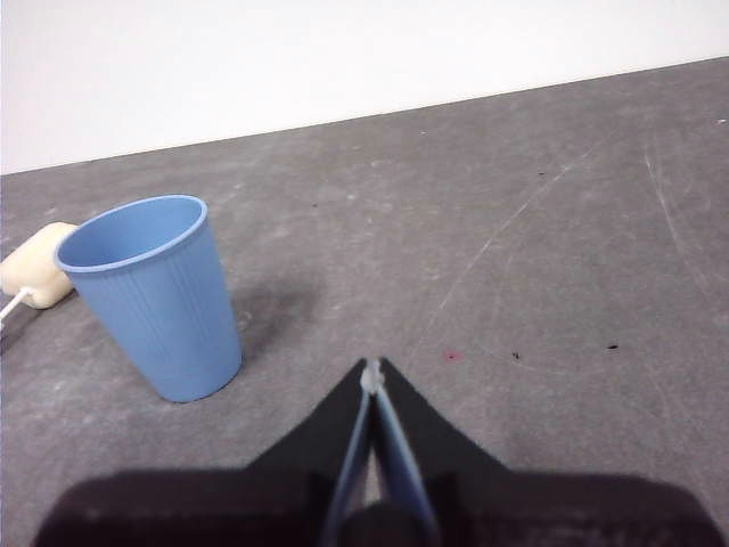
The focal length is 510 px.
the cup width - 7 cm
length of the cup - 12 cm
